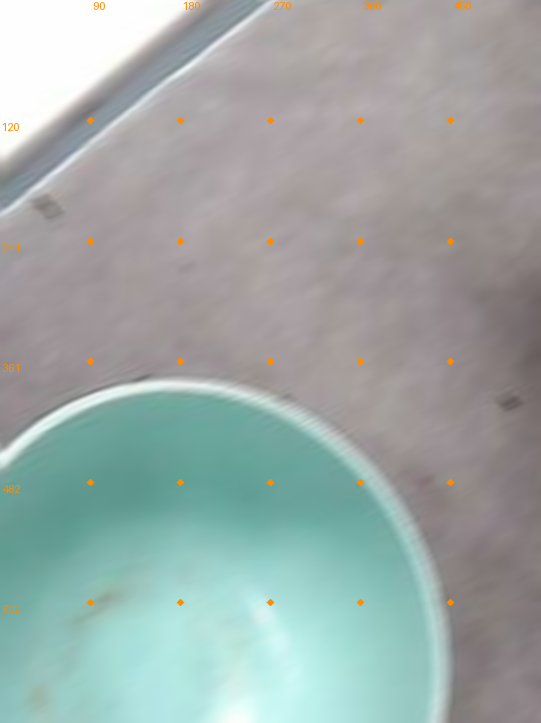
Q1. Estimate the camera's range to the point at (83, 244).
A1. Roughly 14.0 in.

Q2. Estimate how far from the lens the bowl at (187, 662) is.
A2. Estimated at 12.6 in.

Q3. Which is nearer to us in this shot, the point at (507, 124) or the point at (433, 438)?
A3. It looks like the point at (433, 438) is nearer.

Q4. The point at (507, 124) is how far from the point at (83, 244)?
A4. Looks like 6.6 in.

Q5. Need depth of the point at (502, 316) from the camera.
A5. The point at (502, 316) sits about 15.7 in away.

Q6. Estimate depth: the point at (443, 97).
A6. Somewhere near 16.8 in.

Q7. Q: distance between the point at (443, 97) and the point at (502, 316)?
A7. About 3.3 in apart.

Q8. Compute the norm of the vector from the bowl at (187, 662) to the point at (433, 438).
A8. About 4.2 in apart.

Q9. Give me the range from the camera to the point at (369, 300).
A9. Roughly 15.1 in from the viewpoint.

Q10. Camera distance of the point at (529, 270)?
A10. Estimated at 16.2 in.

